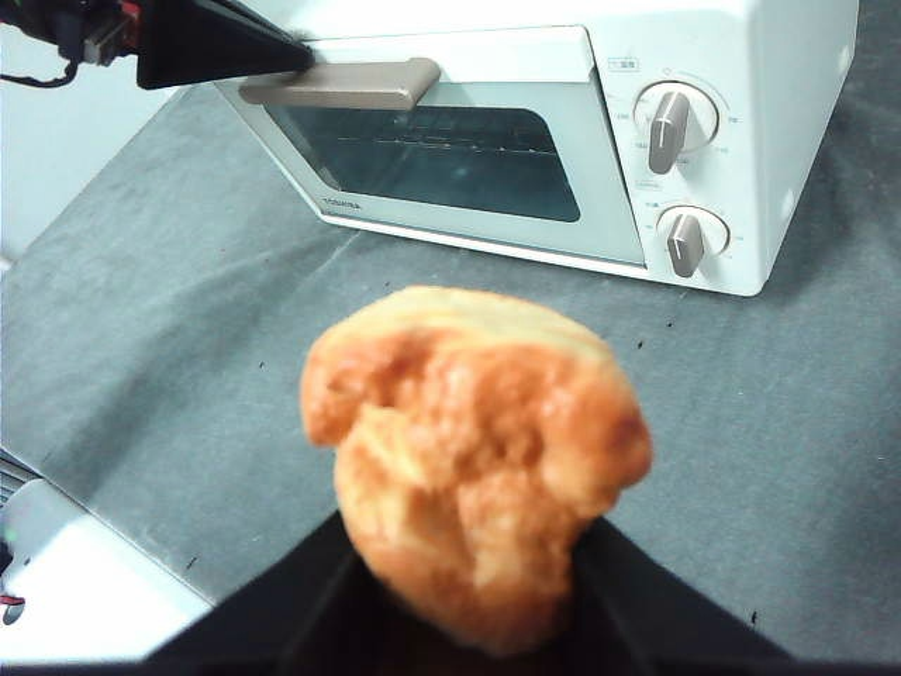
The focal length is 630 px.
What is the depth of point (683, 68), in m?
0.256
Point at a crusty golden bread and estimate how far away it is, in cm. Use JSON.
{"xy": [477, 457], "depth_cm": 7.9}
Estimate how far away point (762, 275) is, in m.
0.348
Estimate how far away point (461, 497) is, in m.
0.079
